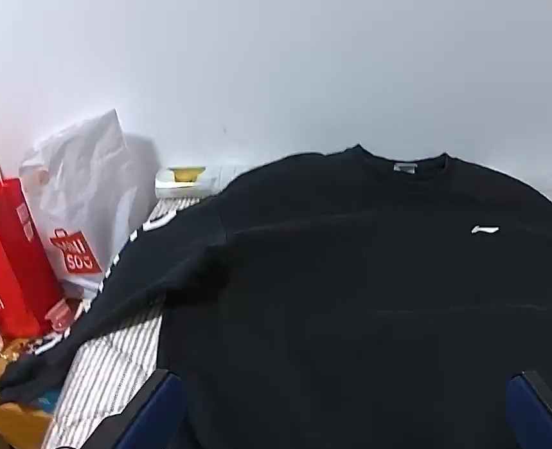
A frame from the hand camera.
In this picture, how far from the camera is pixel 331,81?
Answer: It's about 612 mm away.
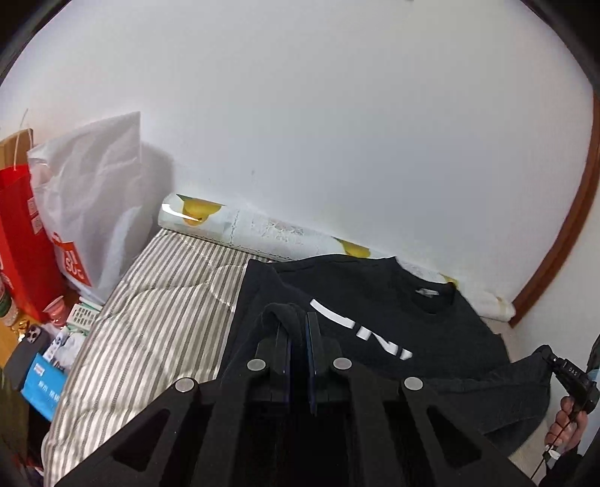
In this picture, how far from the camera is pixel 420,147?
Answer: It's about 297 mm away.
